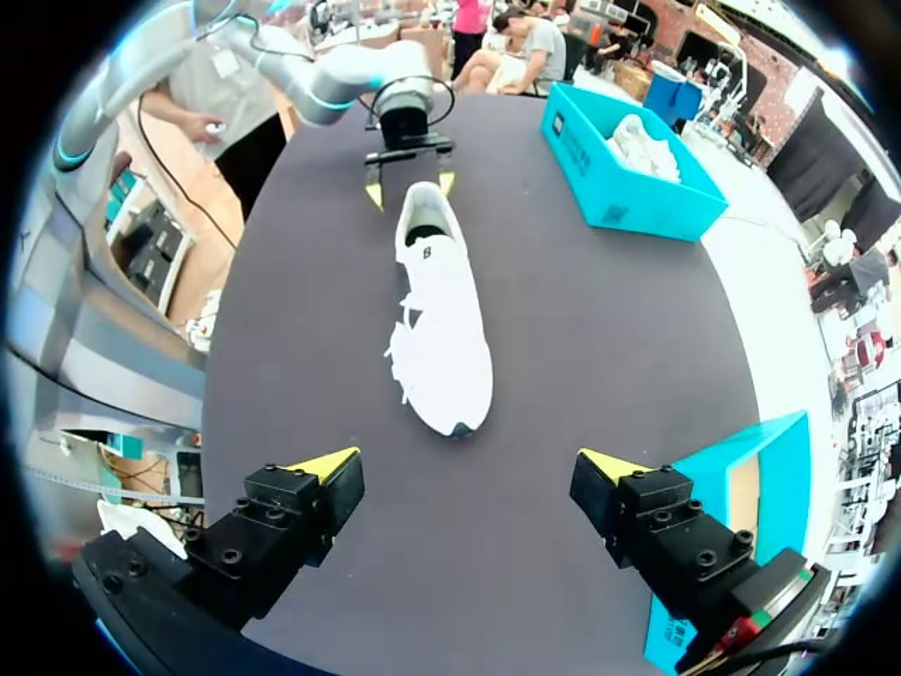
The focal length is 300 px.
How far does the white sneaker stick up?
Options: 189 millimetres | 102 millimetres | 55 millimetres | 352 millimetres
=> 102 millimetres
